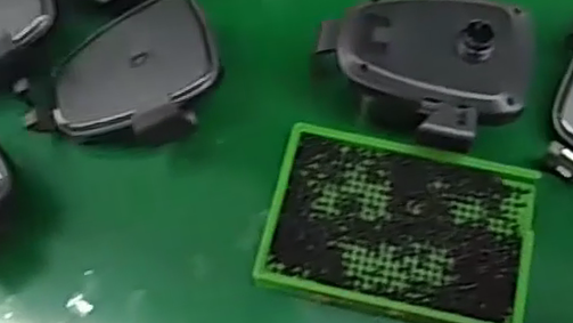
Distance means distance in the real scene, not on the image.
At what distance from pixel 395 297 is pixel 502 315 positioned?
5.5cm

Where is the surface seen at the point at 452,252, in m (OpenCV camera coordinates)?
(0.088, 0.048, 0.374)

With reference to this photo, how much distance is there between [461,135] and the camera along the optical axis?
357 millimetres

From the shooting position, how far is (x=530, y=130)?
42.2cm

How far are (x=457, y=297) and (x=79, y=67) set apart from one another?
0.253m

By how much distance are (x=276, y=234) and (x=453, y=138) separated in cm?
10.6

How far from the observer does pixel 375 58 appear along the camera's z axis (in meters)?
0.367

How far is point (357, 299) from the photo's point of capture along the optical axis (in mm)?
363

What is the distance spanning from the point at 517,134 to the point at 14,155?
0.988ft

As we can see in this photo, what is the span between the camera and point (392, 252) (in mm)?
379

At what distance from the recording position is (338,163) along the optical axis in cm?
40.0

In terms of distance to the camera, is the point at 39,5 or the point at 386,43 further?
the point at 39,5

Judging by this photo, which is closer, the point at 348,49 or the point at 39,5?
the point at 348,49

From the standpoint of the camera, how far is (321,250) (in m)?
0.382

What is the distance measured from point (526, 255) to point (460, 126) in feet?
0.252

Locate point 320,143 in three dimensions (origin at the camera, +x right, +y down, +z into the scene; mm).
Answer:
(19, -10, 404)

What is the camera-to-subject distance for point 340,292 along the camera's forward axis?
36.4cm

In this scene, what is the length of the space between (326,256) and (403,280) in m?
0.043

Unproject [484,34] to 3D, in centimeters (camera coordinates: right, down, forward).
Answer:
(9.9, -6.3, 35.6)

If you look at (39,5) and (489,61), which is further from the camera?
(39,5)

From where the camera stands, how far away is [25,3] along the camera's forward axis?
422 mm
